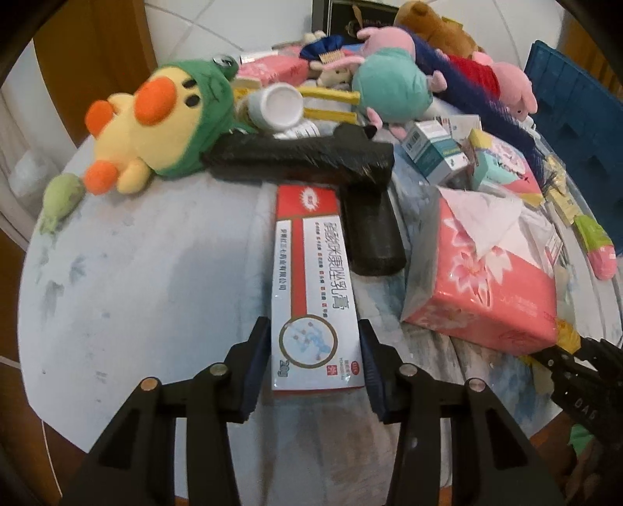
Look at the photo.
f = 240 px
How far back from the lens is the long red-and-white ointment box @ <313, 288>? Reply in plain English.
In this image, the depth of the long red-and-white ointment box @ <313, 288> is roughly 123 millimetres.
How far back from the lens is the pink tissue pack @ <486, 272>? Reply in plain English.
In this image, the depth of the pink tissue pack @ <486, 272> is roughly 104 millimetres.
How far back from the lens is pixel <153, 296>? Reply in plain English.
In this image, the depth of pixel <153, 296> is roughly 149 millimetres.
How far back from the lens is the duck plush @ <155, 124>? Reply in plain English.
In this image, the depth of the duck plush @ <155, 124> is roughly 142 millimetres.
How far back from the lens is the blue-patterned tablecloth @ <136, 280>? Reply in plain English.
In this image, the depth of the blue-patterned tablecloth @ <136, 280> is roughly 153 millimetres.
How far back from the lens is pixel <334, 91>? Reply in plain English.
In this image, the depth of pixel <334, 91> is roughly 205 millimetres.
